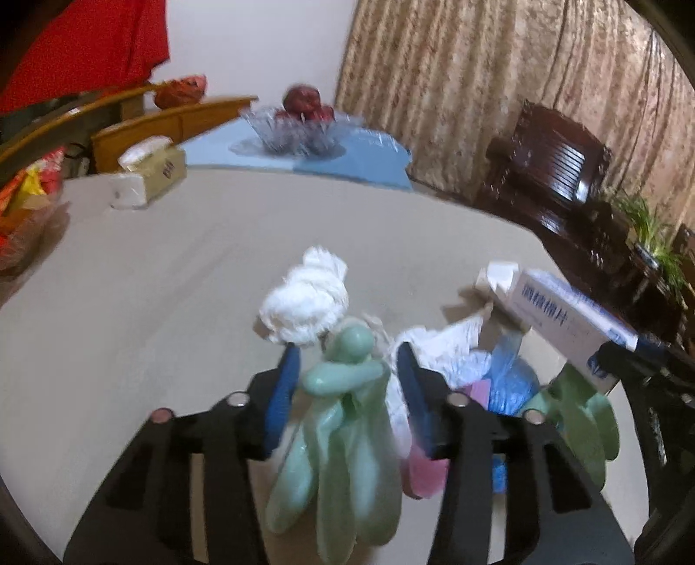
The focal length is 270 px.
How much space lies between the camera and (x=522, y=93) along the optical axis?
1199mm

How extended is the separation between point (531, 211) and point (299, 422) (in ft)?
4.608

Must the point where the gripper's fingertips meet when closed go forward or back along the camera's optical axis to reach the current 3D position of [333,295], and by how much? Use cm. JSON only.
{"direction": "forward", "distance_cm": 5.7}

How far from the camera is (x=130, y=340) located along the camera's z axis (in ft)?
0.494

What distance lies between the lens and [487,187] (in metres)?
1.107

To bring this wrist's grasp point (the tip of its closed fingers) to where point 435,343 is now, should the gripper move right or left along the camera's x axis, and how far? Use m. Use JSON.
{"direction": "right", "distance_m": 0.057}

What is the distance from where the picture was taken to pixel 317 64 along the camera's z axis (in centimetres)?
160.2

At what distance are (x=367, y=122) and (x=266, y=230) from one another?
2.200 metres

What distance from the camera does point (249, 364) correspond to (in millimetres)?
164

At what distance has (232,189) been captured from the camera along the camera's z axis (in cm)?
34.8

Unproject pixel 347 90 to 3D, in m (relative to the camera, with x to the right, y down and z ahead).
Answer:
(-0.027, -1.741, 1.933)

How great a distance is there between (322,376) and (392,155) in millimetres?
661

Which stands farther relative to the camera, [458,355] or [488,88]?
[488,88]

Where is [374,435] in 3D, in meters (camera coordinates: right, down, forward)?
(0.010, 0.064, 0.101)

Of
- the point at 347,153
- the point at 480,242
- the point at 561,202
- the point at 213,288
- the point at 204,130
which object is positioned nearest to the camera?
the point at 213,288

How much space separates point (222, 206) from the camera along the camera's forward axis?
30.9cm

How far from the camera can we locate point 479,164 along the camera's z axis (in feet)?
5.684

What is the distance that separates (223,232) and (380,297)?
183mm

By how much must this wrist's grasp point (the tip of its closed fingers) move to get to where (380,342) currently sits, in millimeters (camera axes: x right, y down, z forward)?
(22, 8, 64)

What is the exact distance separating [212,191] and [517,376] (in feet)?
1.364

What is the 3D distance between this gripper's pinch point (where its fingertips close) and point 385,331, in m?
0.080

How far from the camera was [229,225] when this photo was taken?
0.277 meters

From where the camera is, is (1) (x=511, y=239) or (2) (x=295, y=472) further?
(1) (x=511, y=239)

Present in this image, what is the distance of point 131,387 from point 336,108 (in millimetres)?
2590

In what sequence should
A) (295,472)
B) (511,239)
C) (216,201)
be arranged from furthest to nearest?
(511,239) > (216,201) > (295,472)

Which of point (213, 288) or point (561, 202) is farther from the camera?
point (561, 202)

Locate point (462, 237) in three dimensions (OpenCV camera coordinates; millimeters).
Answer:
(157, -67, 348)
